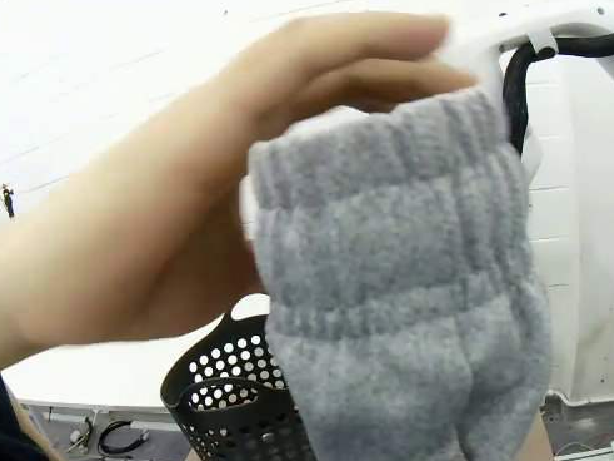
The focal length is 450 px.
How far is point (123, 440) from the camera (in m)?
2.201
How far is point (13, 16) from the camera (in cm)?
142.3
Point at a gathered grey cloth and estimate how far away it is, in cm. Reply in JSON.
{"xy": [408, 325], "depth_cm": 7.5}
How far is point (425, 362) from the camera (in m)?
0.074
